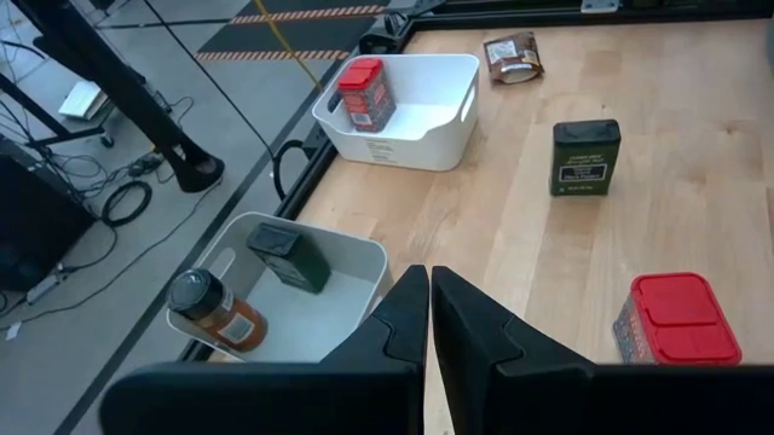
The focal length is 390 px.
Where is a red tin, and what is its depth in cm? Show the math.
Position in the image: (364, 93)
Edges: (344, 102), (388, 89)
Apparent span = √((388 − 344)² + (102 − 89)²) = 46 px
True span ≈ 6.7 cm
Depth = focal length × true span / apparent span = 390 × 6.7 / 46 = 56.8 cm
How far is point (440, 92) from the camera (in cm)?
54.7
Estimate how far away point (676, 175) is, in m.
0.409
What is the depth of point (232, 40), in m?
2.985
